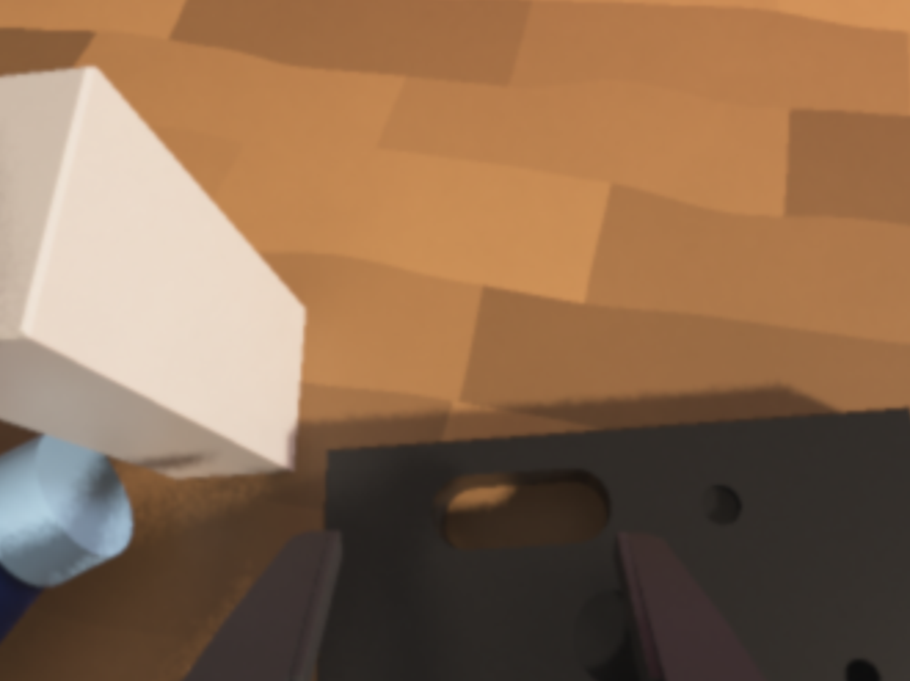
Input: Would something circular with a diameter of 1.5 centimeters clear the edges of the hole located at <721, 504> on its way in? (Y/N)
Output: N.
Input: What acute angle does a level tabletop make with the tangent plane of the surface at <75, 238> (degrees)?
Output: Around 90°.
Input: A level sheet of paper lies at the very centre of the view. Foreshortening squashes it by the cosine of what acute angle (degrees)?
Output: Around 23°.
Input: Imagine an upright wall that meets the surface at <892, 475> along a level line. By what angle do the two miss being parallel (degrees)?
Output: Around 90°.
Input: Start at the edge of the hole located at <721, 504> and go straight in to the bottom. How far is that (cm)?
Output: Around 0.3 centimeters.
